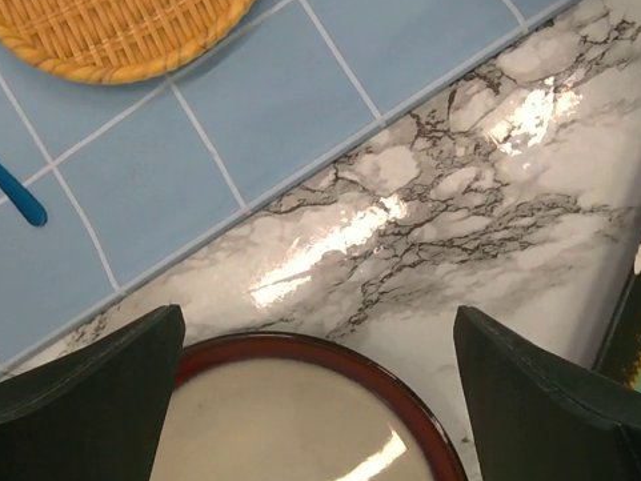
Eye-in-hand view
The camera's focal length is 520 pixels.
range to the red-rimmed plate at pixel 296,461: 26.7 centimeters.
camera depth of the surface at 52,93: 29.5 centimeters.
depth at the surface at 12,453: 7.5 centimeters.
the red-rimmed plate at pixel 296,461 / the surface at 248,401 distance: 4.0 centimeters.
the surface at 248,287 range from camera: 28.0 centimeters.
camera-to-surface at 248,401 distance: 27.0 centimeters.
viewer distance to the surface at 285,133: 27.3 centimeters.
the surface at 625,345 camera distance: 24.1 centimeters.
